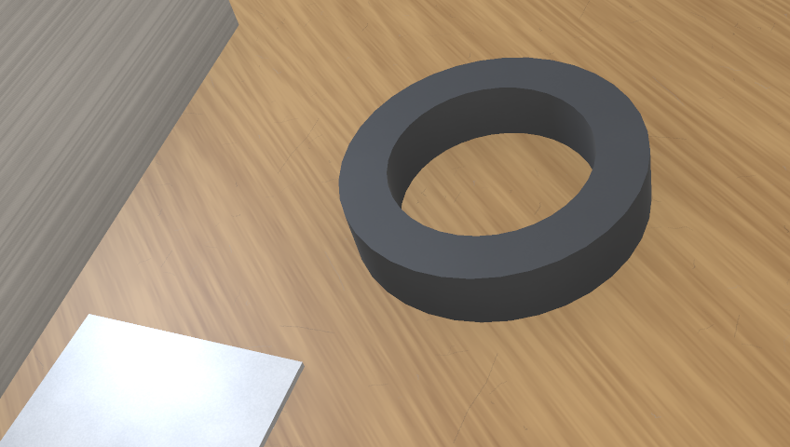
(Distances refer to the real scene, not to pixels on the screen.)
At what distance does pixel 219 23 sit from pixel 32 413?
21.4 centimetres

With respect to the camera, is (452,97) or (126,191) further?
(126,191)

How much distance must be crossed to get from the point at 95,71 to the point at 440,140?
5.59 inches

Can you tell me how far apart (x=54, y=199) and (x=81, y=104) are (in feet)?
0.131

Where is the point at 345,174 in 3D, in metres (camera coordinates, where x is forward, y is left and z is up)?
(0.350, 0.019, 0.018)

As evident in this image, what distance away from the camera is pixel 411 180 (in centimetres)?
37.4

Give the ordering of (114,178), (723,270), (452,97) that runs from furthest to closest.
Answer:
(114,178)
(452,97)
(723,270)

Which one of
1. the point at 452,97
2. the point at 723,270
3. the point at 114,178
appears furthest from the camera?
the point at 114,178

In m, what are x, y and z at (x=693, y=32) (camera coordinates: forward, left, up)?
(0.398, -0.126, 0.081)

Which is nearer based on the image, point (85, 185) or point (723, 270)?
point (723, 270)

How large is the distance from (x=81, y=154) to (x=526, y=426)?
0.681 feet

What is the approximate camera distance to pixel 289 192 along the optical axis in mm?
386

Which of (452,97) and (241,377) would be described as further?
(452,97)

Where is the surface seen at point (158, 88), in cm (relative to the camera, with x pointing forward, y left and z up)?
(42.0, 10.6, 6.1)

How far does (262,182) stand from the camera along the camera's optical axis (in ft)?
1.291

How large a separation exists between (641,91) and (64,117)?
229 millimetres

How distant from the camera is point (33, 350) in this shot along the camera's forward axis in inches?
14.09

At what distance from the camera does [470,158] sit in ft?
1.233

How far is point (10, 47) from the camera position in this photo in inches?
13.24

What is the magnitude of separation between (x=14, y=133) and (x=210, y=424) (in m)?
0.129

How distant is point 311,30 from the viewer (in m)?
0.461

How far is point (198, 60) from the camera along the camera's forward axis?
44.8 centimetres

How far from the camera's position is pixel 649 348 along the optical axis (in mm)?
299
